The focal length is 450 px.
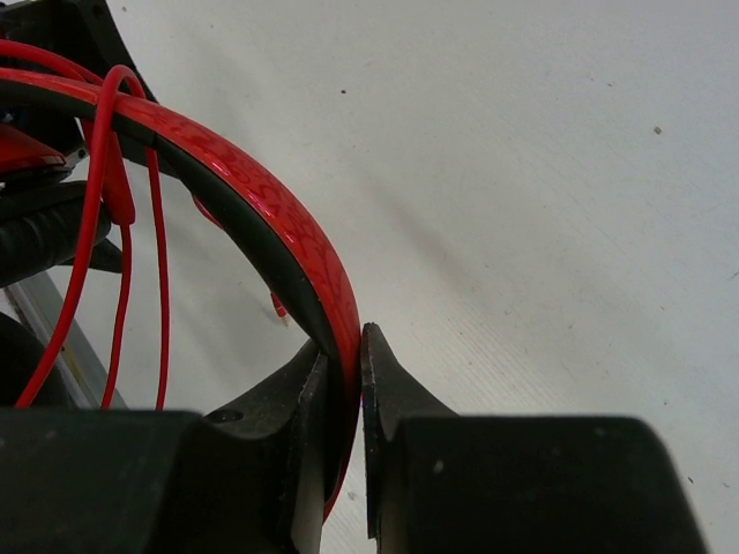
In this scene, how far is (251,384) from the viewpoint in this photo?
0.36 metres

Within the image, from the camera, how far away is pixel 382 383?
95mm

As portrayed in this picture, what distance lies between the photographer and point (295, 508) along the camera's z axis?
0.07m

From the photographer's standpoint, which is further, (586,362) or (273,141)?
(273,141)

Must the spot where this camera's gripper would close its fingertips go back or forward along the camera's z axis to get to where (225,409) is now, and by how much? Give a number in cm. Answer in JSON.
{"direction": "back", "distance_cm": 6.9}

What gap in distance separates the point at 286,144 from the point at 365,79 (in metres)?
0.10

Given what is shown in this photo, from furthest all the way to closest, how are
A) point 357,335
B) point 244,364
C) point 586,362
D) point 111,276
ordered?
point 111,276 > point 244,364 > point 586,362 > point 357,335

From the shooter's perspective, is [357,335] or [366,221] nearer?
[357,335]

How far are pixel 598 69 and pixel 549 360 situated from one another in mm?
255

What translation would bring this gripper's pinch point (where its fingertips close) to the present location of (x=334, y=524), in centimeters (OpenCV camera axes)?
(-2.0, 16.0, 18.0)

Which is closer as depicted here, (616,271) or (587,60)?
(616,271)

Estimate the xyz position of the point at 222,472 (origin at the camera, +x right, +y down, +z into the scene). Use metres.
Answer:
(-0.015, 0.019, 0.046)

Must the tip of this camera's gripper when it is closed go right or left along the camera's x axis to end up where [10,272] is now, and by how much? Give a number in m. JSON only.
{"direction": "left", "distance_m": 0.088}

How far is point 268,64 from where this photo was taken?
0.43 meters

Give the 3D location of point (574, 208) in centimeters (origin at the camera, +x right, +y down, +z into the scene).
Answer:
(16.4, -6.1, 36.1)

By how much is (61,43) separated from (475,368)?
33.7 centimetres

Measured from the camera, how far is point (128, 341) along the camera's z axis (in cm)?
38.4

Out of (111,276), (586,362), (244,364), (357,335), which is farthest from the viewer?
(111,276)

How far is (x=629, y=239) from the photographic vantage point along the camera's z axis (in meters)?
0.35

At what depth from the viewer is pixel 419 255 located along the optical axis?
0.37 m

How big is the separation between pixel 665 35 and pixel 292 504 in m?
0.48

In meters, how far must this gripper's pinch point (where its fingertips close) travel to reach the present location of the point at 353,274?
0.22

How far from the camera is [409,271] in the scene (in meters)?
0.37

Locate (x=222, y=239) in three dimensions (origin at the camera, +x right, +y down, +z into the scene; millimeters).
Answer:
(-129, -39, 395)

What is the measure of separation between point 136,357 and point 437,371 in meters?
0.25

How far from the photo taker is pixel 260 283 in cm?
38.1

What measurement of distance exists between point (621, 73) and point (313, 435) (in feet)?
1.40
